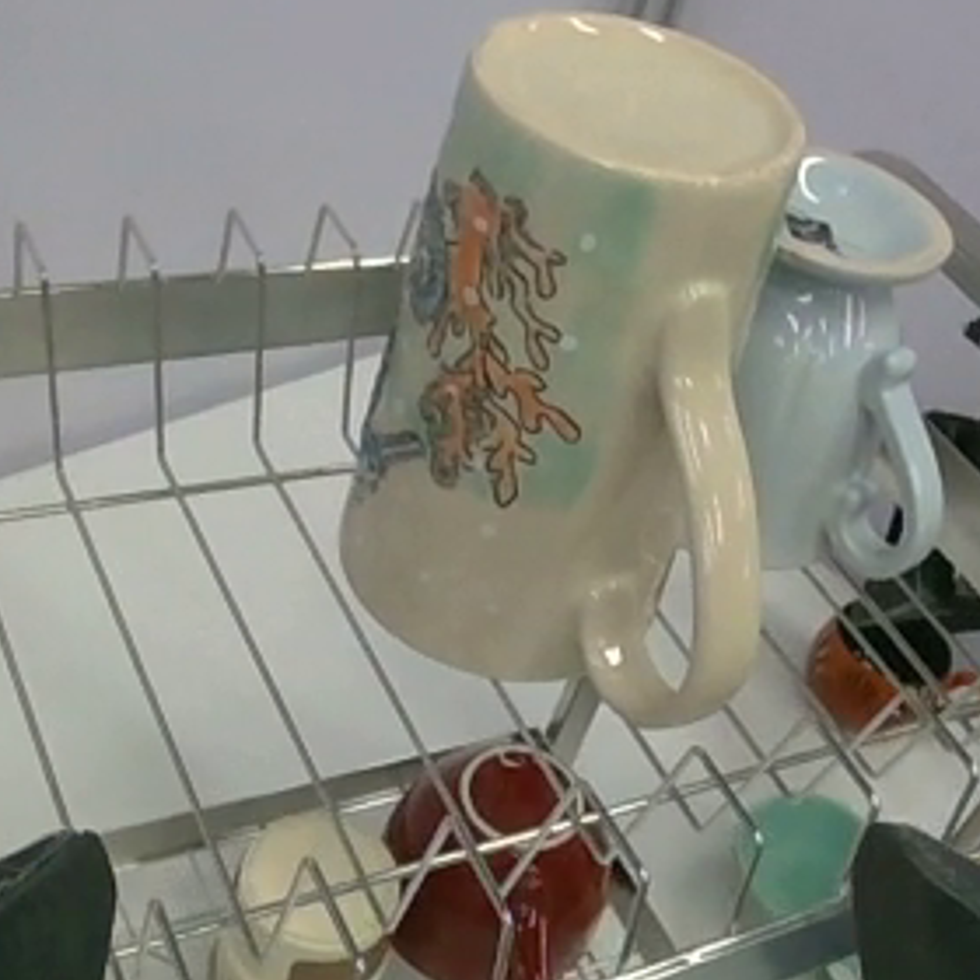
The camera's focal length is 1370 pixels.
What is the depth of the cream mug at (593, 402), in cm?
31.9
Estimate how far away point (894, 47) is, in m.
0.832
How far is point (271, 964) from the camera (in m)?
0.545
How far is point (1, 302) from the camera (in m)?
0.374
